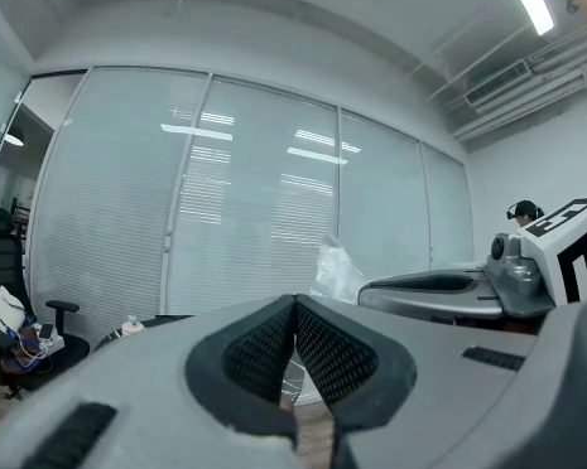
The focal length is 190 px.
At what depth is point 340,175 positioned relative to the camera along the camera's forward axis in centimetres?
135.4

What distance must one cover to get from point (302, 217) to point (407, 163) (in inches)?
48.93

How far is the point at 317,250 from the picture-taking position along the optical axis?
127.7 centimetres

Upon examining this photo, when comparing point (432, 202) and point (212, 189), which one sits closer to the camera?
point (212, 189)

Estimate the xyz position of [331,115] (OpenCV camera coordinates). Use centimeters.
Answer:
(32.2, -98.4, 137.0)

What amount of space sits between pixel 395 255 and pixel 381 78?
192.8cm

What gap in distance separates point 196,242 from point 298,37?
83.88 inches

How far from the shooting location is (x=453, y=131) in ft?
6.490

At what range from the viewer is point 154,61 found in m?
0.907

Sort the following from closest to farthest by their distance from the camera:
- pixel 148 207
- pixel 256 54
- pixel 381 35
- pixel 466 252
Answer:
pixel 148 207
pixel 256 54
pixel 381 35
pixel 466 252

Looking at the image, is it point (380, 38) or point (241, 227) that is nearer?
point (241, 227)

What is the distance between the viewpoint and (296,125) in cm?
126.5

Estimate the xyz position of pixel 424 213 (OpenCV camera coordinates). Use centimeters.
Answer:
(127.8, -16.6, 163.8)

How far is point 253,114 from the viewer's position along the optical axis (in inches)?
46.00

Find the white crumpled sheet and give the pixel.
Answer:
[335, 266]

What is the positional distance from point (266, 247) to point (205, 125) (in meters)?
0.913

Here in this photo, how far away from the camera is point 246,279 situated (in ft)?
3.712

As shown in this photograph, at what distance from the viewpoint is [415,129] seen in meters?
1.691
